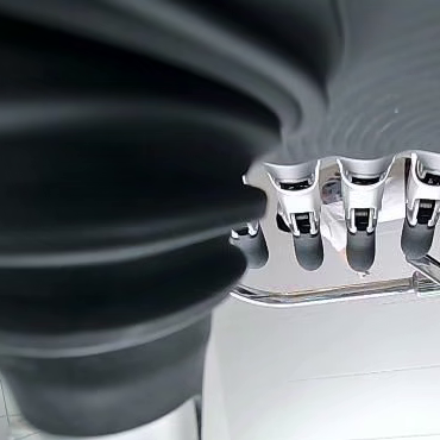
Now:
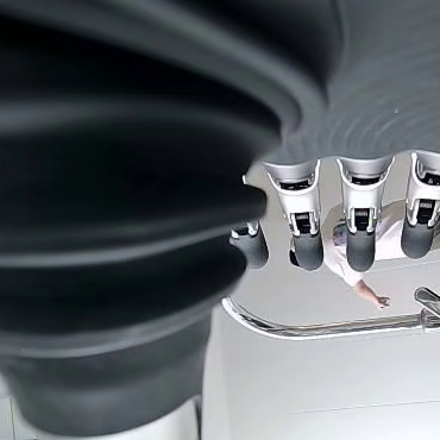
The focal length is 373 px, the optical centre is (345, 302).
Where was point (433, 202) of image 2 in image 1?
on the gripper
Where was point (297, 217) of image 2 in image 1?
on the gripper
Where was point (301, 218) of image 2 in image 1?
on the gripper
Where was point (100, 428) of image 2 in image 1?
on the gripper
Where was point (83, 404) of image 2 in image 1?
on the gripper
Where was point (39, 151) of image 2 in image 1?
on the gripper
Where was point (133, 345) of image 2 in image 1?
on the gripper
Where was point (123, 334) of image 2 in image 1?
on the gripper
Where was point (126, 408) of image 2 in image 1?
on the gripper
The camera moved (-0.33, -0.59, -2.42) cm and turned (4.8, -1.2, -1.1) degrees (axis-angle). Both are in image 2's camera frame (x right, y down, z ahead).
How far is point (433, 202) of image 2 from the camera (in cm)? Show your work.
In image 1: it moves with the camera, so can't triangulate
Depth ≈ 15.3 cm
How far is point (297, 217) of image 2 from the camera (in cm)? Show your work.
In image 1: it moves with the camera, so can't triangulate
Depth ≈ 17.7 cm
